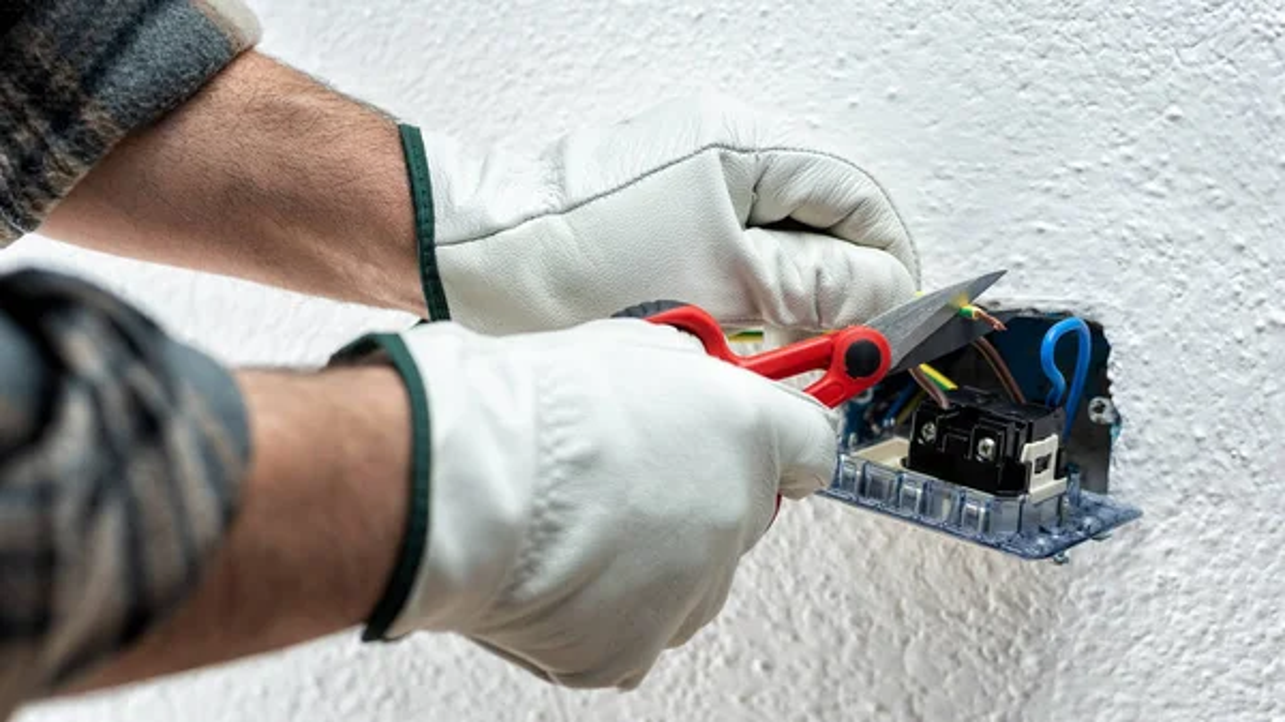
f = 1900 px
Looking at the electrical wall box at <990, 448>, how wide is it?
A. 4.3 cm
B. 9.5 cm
B
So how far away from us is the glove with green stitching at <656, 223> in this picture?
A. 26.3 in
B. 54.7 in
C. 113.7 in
A
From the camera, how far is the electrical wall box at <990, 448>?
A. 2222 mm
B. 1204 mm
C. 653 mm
C
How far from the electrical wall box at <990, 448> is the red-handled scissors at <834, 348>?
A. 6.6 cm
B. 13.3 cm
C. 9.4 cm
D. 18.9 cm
A
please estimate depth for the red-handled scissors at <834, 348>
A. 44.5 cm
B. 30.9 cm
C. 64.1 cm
C
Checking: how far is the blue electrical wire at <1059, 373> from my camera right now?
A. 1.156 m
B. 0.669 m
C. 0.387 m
B
